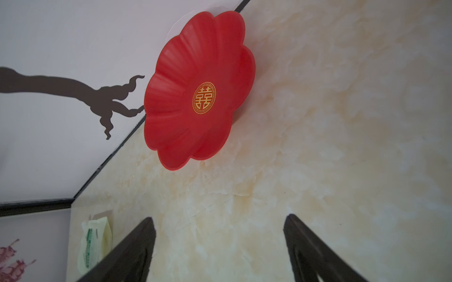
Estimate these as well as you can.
Which way is the red flower-shaped fruit bowl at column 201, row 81 from the fingertips, left or right, and how far? Use inches.

left by 1.3

Wrist camera view: which way, up or down, to aim the gripper at the red flower-shaped fruit bowl?

up

Tell me how far into the scene the red flower-shaped fruit bowl sits, measured from the camera. Use inches.

12.5

